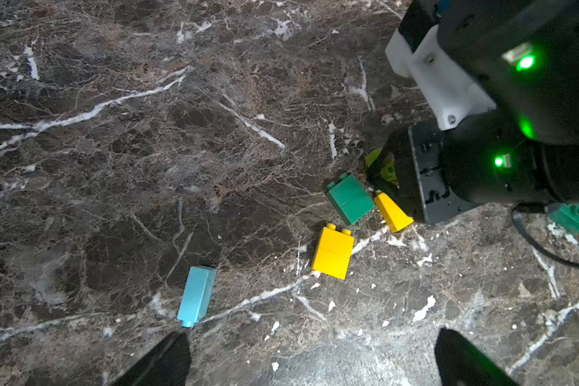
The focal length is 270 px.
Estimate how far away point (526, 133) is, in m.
0.11
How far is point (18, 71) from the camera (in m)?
0.27
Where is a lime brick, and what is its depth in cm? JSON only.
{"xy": [385, 167], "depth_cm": 25.1}
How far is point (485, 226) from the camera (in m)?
0.29
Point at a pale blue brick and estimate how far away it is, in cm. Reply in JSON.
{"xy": [197, 295], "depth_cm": 21.3}
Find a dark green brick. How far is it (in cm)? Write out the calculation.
Pixel: (347, 194)
Endpoints: (337, 181), (362, 217)
Size in the image = sqrt((362 - 337)**2 + (217 - 181)**2) = 44 px
True size ~ 4.1 cm
Depth = focal length * true size / size in the image = 270 * 4.1 / 44 = 25.2 cm
